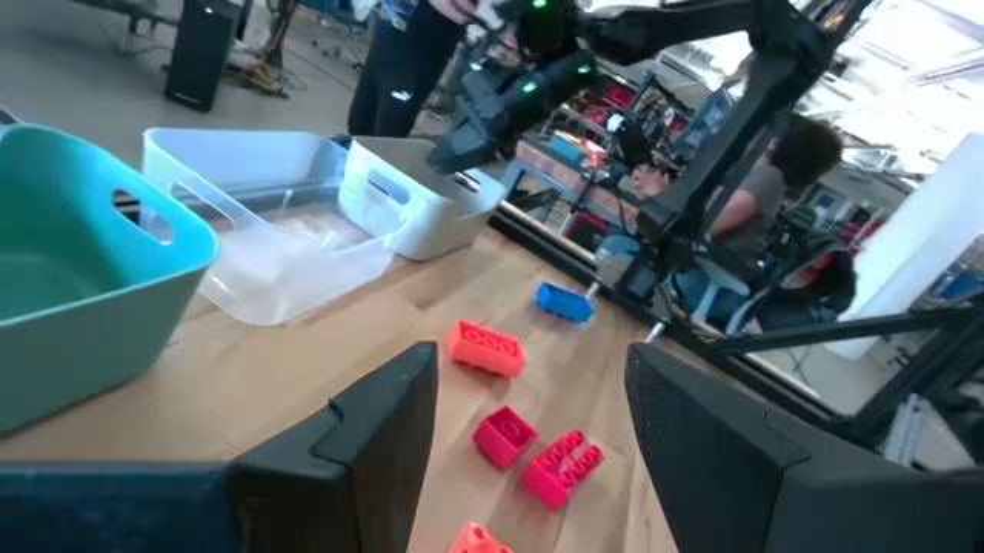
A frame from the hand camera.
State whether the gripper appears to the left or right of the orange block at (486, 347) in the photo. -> Right
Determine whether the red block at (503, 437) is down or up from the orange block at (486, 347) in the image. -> Down
